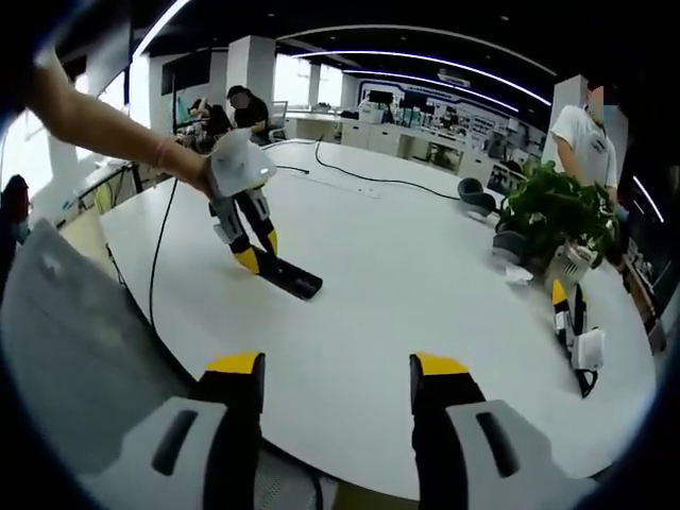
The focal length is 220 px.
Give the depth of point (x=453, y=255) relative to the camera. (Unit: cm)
around 42 cm
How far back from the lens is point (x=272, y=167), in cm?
around 25 cm
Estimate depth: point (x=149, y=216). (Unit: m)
around 0.44 m
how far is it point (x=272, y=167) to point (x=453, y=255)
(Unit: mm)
around 374 mm
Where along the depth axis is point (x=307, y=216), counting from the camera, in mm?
around 483 mm
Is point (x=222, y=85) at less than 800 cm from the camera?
yes
